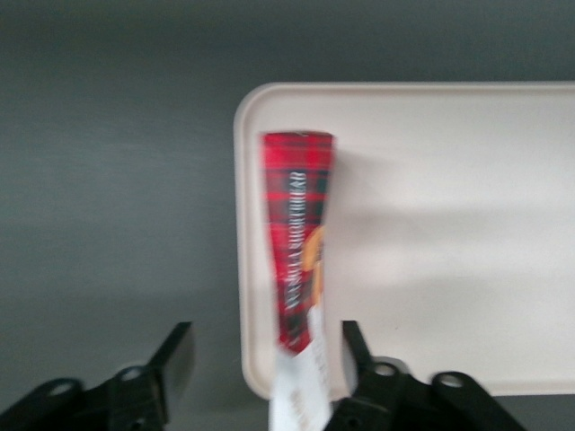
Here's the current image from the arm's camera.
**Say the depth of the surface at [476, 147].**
290 millimetres

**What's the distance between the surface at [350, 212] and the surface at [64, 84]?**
253 millimetres

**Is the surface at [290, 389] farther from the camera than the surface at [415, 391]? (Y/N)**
Y

